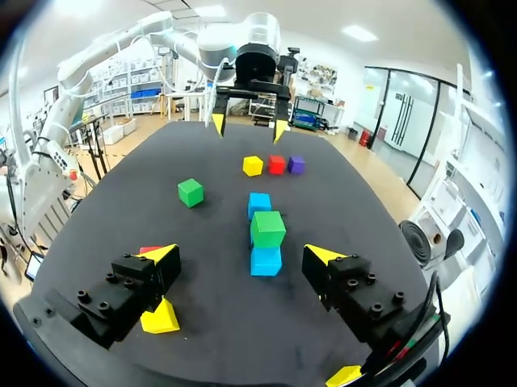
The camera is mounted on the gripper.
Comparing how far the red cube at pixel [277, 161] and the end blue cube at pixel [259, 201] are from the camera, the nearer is the end blue cube.
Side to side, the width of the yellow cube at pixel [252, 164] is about 42 mm.
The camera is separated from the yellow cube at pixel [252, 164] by 347 mm.
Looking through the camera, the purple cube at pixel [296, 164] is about 378 mm away.
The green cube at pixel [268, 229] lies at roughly 168 mm from the camera.
